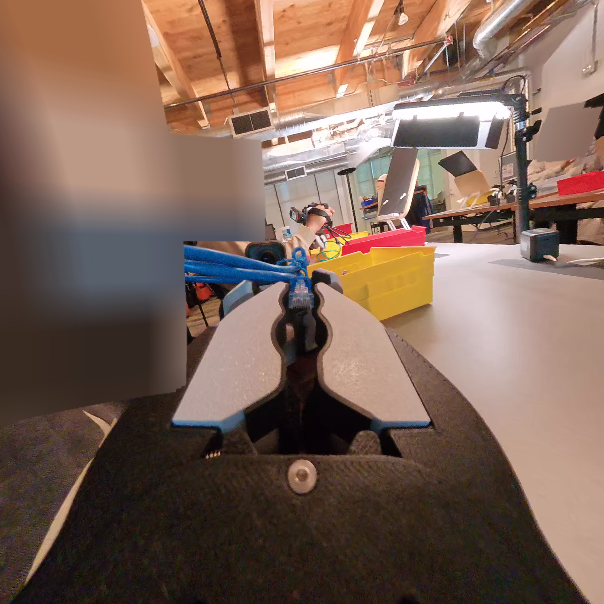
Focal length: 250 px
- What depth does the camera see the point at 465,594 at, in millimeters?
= 37
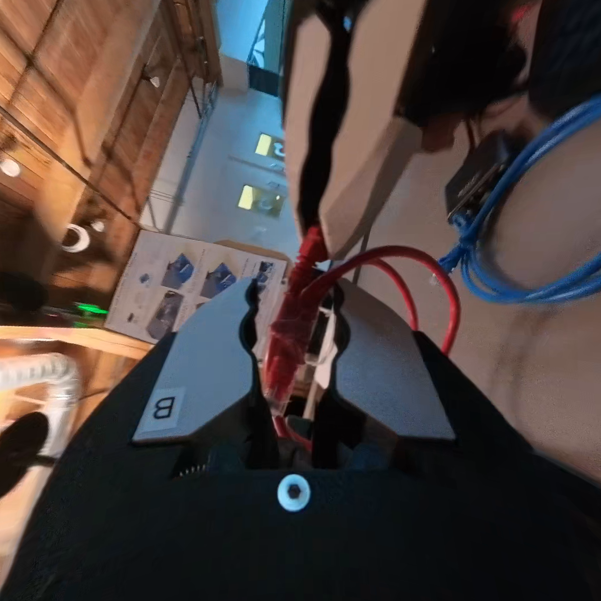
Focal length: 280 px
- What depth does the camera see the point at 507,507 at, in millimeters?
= 51
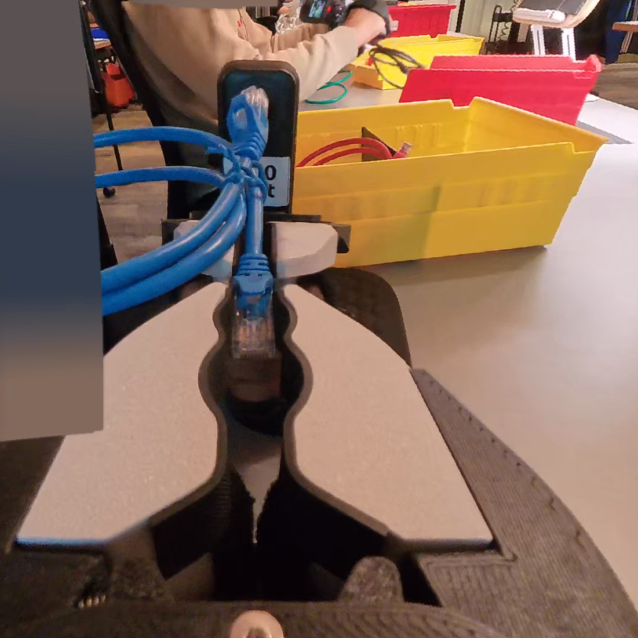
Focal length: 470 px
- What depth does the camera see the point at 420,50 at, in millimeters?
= 1296
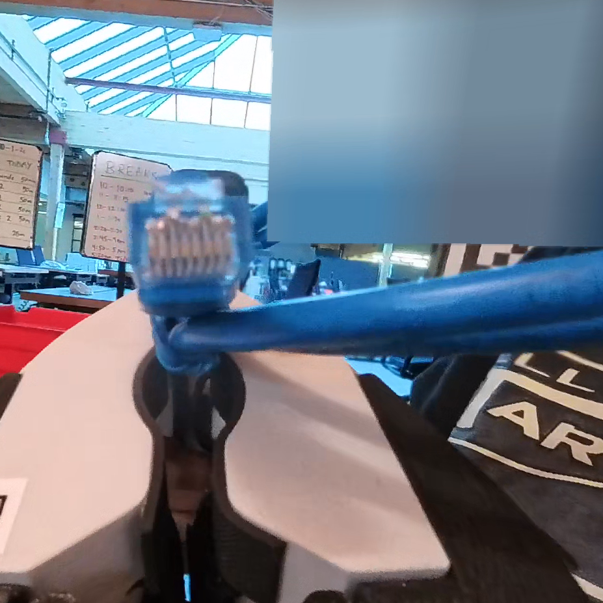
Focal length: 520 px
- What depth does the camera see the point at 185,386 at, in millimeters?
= 202
